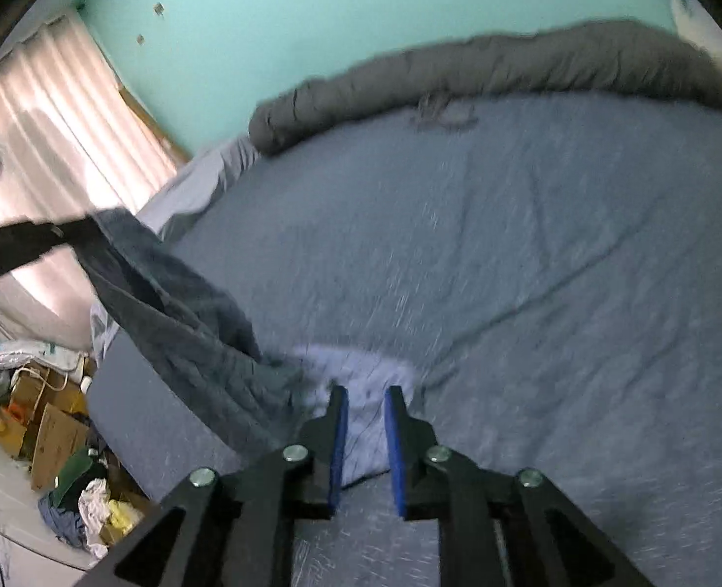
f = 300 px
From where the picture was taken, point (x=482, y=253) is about 34 centimeters away.
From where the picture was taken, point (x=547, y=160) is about 41 centimeters away.
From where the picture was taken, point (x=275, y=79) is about 111 centimeters away.
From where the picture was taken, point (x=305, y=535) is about 21 centimeters away.
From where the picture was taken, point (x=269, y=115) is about 95 centimeters away.
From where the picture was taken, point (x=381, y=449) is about 24 centimeters away.
